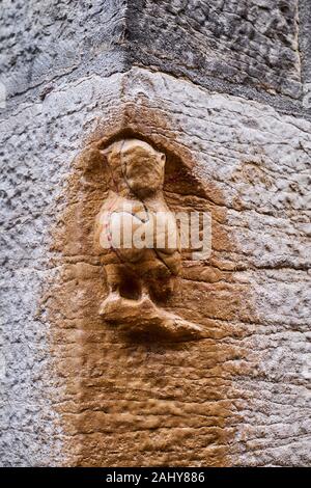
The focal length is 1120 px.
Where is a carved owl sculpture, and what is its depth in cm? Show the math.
Location: (137, 226)
Edge pixels: (135, 139), (137, 299)
Size in pixels = √((137 - 135)² + (299 - 139)²) = 160 px
Real size ≈ 23.0 cm
Distance from the camera = focal length × real size / size in pixels = 1120 × 23.0 / 160 = 161.0 cm
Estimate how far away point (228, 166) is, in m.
1.711
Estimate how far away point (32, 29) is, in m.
1.802
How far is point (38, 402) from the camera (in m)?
1.637
